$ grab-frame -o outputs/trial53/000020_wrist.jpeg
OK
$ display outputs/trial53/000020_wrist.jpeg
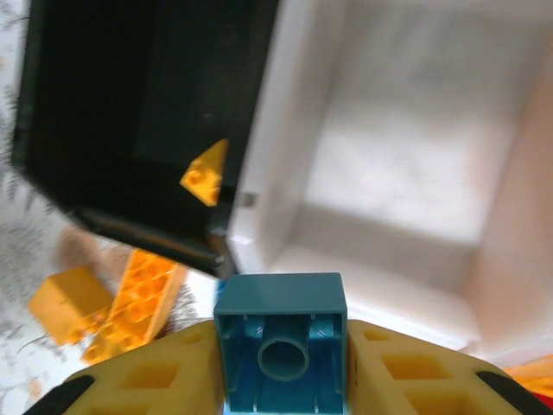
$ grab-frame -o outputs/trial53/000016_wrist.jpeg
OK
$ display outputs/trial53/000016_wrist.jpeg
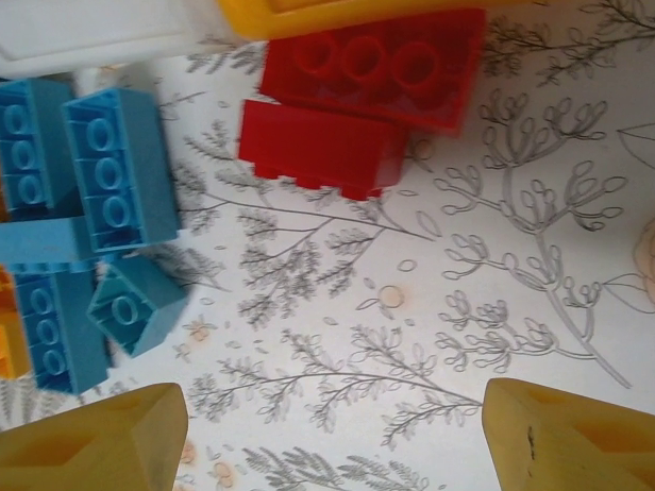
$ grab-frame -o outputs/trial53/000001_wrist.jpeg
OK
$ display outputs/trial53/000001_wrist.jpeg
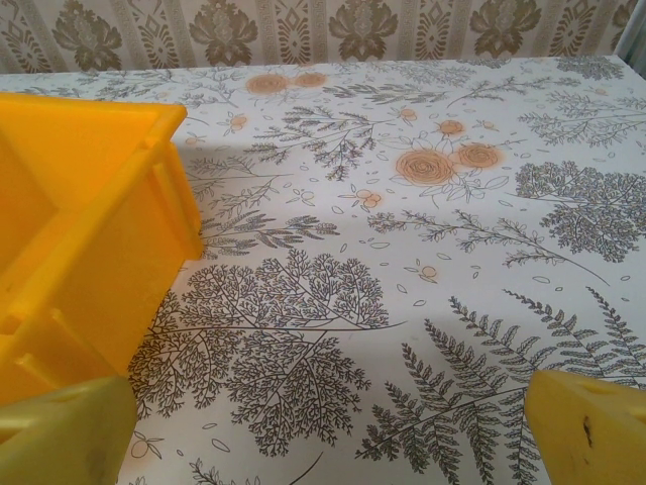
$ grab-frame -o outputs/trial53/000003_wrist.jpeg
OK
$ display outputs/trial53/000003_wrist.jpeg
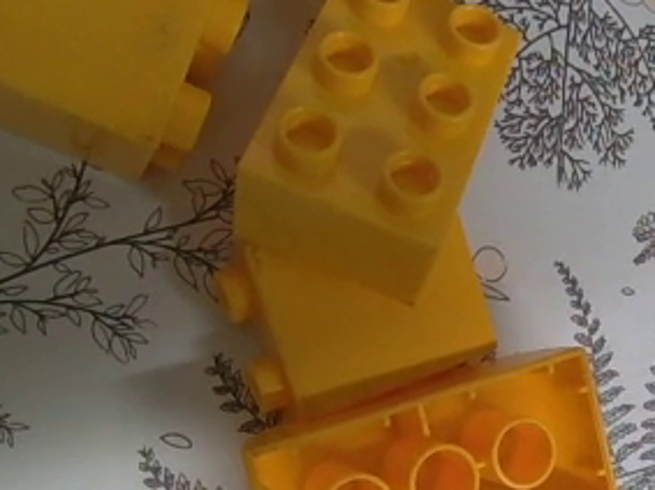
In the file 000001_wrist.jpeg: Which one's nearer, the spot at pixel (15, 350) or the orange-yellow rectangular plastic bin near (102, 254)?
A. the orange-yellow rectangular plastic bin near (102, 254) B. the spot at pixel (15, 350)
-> B.
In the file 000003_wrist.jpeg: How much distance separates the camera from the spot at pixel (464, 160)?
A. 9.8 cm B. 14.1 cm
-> B.
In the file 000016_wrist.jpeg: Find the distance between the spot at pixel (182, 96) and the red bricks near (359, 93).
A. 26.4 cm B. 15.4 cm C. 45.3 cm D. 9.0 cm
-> D.
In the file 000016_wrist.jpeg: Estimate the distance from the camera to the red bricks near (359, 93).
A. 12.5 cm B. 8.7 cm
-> A.
